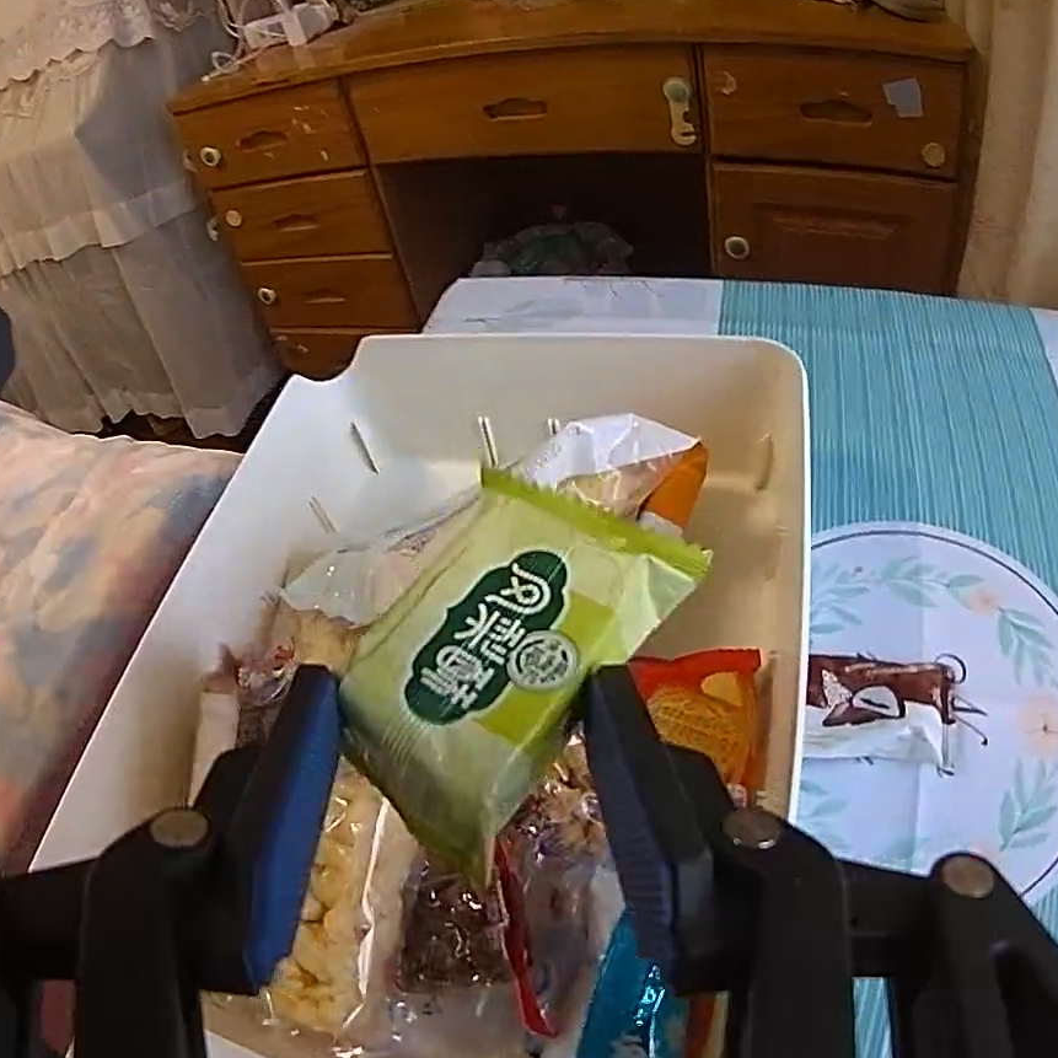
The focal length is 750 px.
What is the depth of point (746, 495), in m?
0.356
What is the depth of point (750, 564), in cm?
32.9
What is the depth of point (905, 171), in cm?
74.9
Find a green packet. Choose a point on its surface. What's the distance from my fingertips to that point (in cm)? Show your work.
Where the fingertips would meet: pixel (467, 695), depth ≈ 12.9 cm
Green packet: pixel (461, 687), depth ≈ 11.5 cm
Ahead = object depth - fingertip depth = 11.5 - 12.9 = -1.4 cm
Right of the fingertips ≈ -0.1 cm
Down from the fingertips ≈ -0.5 cm
Total distance = √(ahead² + right² + down²) = √((-1.4)² + (-0.1)² + (-0.5)²) = 1.5 cm
